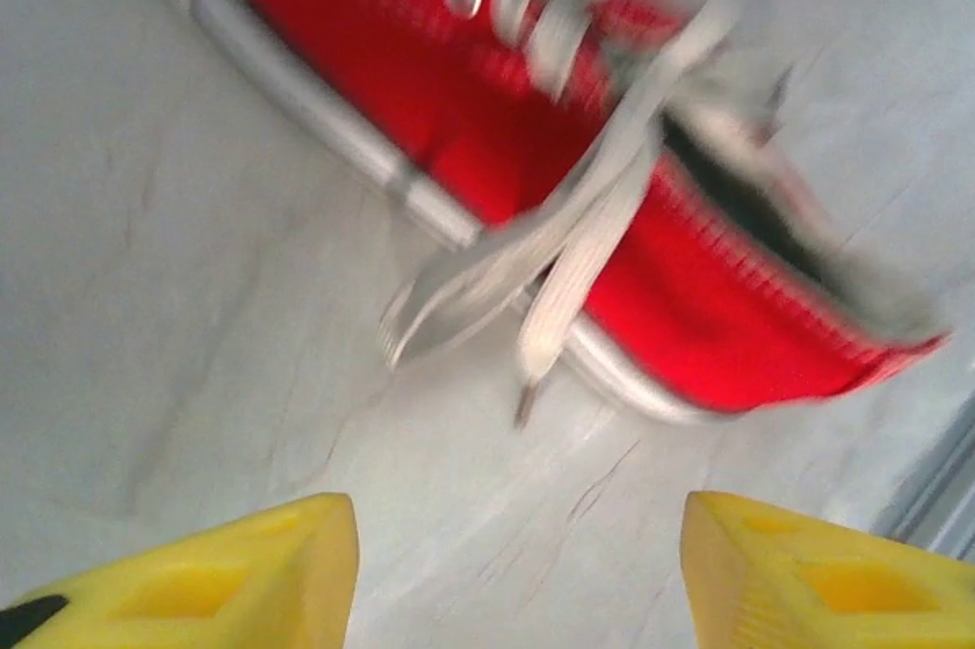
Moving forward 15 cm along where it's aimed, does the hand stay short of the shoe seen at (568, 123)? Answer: no
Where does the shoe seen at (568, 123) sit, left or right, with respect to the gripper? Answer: I'd say right.
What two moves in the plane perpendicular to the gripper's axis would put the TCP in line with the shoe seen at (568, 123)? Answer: You'd move 1.1 cm right and 4.2 cm up.
